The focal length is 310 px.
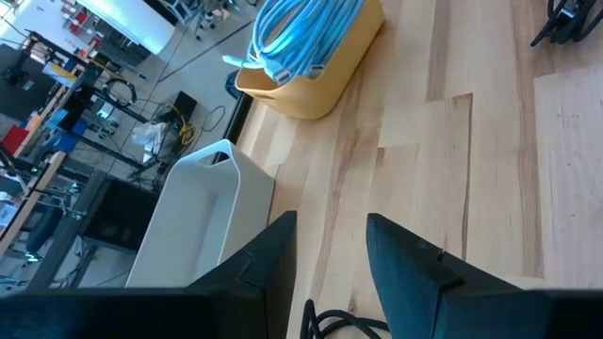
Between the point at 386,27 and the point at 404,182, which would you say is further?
the point at 386,27

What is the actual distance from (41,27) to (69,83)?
174.3 cm

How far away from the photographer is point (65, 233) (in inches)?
84.44

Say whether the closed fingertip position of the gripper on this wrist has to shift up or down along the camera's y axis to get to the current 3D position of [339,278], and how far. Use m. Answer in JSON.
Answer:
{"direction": "down", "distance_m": 0.075}

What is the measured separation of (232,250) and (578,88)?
0.316 meters

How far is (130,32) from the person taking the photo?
421.8 cm

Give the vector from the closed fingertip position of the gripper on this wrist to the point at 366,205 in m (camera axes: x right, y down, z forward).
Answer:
(0.049, 0.012, 0.176)

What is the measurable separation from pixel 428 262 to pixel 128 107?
358.5 centimetres

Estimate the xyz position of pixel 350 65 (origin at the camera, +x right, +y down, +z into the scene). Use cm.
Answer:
(5.6, -12.8, 36.7)

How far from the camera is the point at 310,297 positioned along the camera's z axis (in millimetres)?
281

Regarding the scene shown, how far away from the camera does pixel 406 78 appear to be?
0.325 metres

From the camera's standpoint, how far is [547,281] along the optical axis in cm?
17.7

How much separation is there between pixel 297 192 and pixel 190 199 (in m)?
0.166

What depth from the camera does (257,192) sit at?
35.7cm

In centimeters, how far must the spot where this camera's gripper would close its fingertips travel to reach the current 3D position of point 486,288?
5.8

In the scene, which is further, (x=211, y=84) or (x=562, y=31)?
(x=211, y=84)

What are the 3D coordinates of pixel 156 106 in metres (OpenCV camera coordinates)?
(-1.584, -0.703, 3.269)

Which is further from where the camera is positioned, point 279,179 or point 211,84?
point 211,84

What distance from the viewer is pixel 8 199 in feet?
6.887

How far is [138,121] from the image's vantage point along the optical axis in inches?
127.37

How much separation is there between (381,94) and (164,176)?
2.748 m

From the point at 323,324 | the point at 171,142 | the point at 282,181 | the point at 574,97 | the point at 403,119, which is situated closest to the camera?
the point at 574,97

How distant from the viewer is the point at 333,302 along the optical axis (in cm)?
26.3

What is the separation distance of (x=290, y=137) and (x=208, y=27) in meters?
4.335

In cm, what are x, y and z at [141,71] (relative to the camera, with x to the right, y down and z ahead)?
(-242.2, -150.9, 452.3)

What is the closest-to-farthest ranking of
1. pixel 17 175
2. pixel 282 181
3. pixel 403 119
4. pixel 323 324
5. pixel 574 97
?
1. pixel 574 97
2. pixel 323 324
3. pixel 403 119
4. pixel 282 181
5. pixel 17 175

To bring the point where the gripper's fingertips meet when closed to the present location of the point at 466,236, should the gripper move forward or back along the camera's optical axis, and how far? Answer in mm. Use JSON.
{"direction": "forward", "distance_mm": 107}
